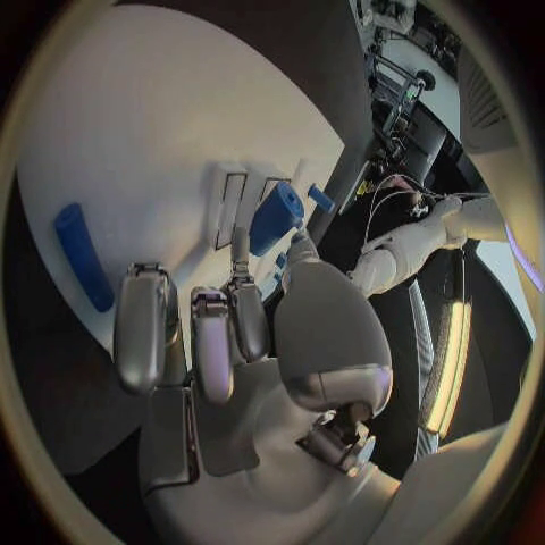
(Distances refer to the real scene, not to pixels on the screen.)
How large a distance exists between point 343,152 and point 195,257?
1.067 ft

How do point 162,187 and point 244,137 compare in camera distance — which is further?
point 244,137

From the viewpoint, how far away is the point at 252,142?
0.102 m

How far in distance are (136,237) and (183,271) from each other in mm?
54

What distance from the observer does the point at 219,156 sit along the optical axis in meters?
0.089

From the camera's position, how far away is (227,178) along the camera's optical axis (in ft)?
0.305

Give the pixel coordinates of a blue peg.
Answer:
[84, 256]

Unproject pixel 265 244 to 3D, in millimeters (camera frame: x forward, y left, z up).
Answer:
(147, 4, 21)

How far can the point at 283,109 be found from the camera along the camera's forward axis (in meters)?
0.101

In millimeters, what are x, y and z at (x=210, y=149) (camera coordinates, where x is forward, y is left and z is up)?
(81, 37, 62)

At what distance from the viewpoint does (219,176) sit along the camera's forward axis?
0.308 ft

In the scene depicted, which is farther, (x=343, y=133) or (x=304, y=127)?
(x=343, y=133)

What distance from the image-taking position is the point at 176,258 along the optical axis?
0.109 metres

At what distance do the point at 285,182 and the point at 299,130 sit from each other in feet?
0.178

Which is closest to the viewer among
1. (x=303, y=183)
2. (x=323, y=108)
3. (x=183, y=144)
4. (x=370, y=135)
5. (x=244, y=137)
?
(x=183, y=144)

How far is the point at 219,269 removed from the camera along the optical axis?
0.557 ft

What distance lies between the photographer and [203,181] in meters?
0.091

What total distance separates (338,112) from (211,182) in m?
0.206
